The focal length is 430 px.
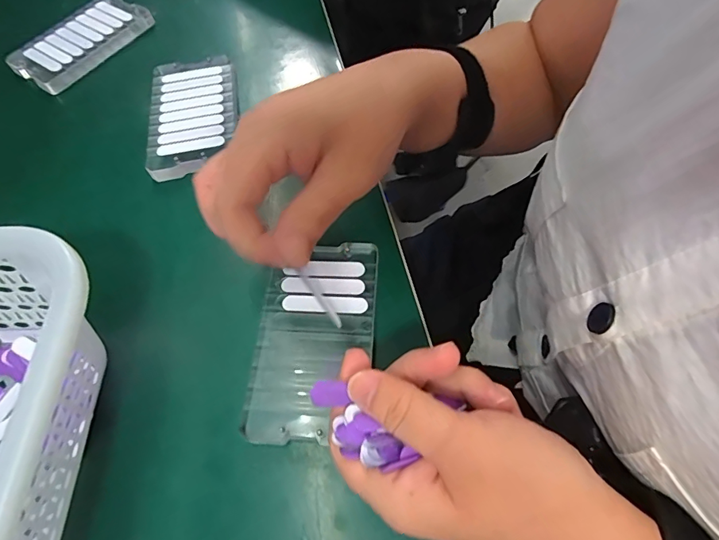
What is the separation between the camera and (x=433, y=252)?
0.479 metres

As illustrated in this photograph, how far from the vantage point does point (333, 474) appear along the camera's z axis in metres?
0.225

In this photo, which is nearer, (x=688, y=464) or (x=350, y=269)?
(x=688, y=464)

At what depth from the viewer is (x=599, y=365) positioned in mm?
200

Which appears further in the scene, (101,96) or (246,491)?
(101,96)

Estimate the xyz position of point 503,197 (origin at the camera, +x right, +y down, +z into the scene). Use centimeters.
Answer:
(16.5, -8.3, 49.5)

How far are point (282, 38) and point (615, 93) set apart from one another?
327 mm

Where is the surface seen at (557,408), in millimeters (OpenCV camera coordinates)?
(109, 76, 237)

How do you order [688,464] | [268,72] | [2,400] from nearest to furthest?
[688,464]
[2,400]
[268,72]

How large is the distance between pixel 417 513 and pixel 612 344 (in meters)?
0.111

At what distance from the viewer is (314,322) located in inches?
10.01

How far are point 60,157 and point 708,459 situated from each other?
442 mm

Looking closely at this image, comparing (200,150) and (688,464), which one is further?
(200,150)

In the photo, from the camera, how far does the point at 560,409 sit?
9.26 inches

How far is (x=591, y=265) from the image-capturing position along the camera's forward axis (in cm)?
20.5

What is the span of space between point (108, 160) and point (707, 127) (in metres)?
0.377

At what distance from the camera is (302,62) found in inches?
16.82

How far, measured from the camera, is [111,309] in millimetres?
274

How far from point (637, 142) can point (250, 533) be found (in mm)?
256

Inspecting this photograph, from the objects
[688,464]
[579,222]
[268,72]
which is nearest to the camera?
[688,464]

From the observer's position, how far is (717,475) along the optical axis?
0.151m

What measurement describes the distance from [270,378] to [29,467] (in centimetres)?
10.8

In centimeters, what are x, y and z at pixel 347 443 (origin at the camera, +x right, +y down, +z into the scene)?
(-0.5, 7.2, 18.0)
